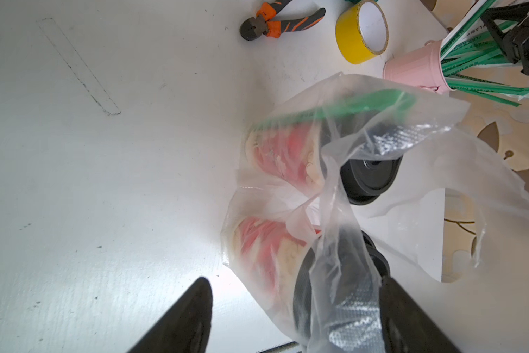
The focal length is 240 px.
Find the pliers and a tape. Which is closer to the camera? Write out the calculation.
Pliers: at (256, 26), depth ≈ 31.3 cm
Tape: at (369, 29), depth ≈ 42.5 cm
Compare the depths: 31.3 < 42.5
Answer: pliers
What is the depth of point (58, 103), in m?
0.211
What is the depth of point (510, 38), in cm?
34.2
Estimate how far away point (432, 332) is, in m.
0.067
